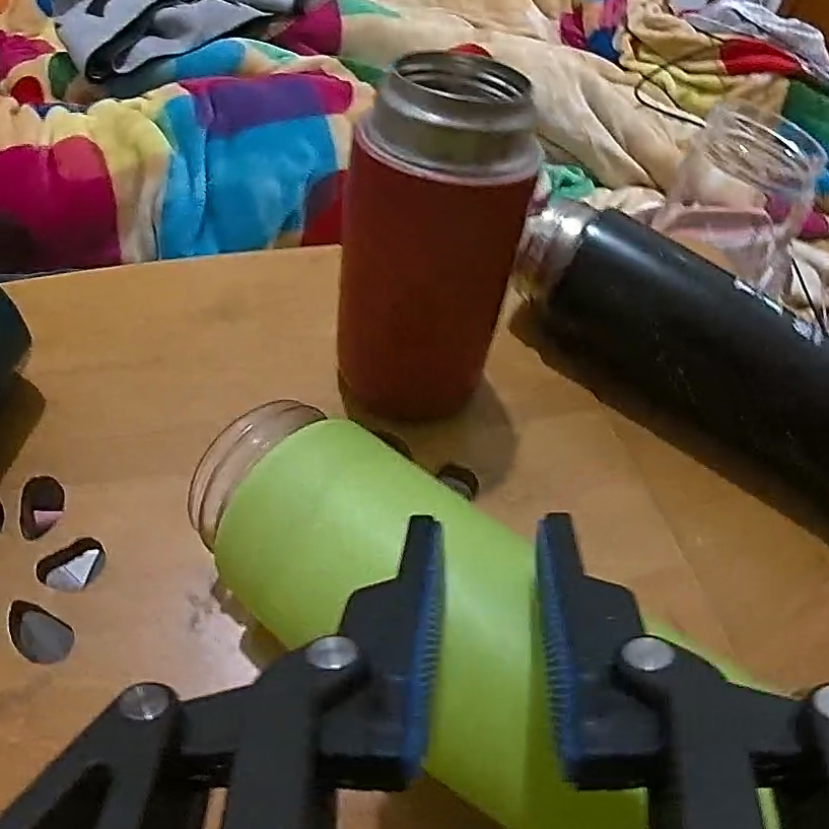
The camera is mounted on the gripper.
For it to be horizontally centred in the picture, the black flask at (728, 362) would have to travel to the left.
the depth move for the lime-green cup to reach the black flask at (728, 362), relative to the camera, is farther
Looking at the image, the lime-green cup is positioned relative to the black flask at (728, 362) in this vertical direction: down.
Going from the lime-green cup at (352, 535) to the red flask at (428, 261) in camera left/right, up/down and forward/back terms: 1.2 centimeters to the right, 7.1 centimeters up and 5.0 centimeters forward.
